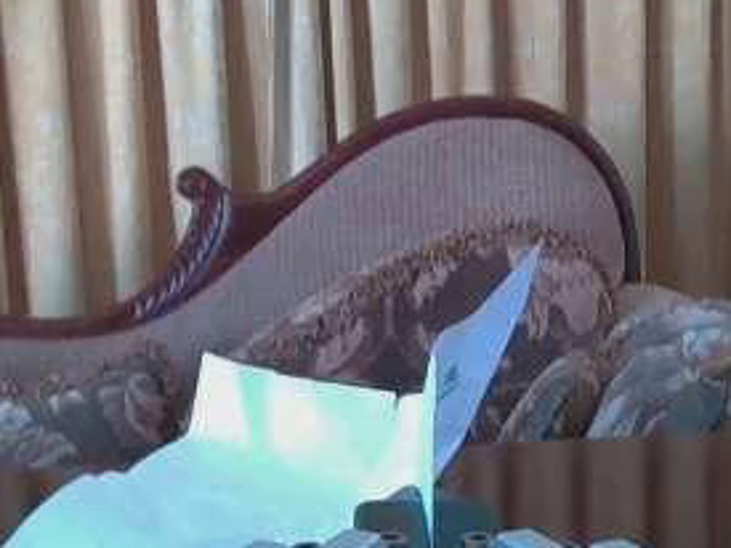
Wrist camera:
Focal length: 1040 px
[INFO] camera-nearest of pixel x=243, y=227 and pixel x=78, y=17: Pixel x=243, y=227.
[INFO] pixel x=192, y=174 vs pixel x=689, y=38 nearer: Pixel x=192, y=174.
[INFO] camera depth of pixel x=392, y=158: 1.89 meters.
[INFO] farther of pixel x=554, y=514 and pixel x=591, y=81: Pixel x=591, y=81.
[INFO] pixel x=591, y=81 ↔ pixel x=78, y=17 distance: 1.20 meters.
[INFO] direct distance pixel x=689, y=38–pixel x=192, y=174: 1.27 meters.
